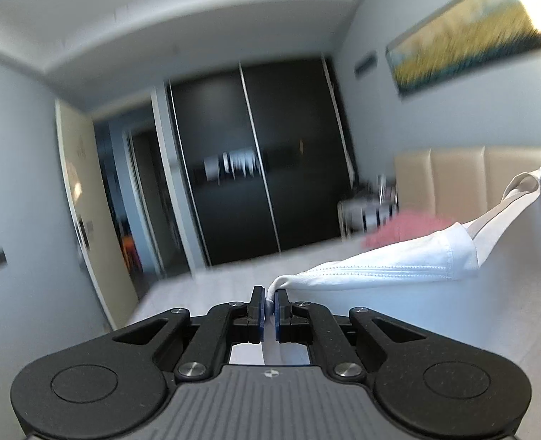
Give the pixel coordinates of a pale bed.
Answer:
(234, 283)

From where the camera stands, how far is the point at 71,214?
171.2 cm

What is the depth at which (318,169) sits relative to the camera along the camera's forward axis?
8.989 ft

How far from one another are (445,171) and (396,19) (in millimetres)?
1147

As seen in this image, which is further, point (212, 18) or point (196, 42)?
point (196, 42)

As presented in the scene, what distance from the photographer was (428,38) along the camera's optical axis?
1.119 meters

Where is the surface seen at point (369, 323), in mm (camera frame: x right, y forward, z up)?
(35, 84, -36)

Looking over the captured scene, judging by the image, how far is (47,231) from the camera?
1412 millimetres

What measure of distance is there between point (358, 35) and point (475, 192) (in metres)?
1.756

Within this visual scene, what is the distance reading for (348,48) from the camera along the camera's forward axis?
2.173 meters

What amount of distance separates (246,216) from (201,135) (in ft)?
3.158

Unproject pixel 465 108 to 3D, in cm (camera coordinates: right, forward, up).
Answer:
(109.6, 110.5, 64.0)

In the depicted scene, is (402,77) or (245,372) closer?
(245,372)

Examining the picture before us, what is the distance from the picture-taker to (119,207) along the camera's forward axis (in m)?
3.646

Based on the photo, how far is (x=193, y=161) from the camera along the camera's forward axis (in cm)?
259.5

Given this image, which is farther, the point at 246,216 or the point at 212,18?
the point at 246,216

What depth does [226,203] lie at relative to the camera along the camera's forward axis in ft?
8.808

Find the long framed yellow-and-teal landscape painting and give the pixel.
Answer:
[469, 37]

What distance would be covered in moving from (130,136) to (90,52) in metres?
1.985
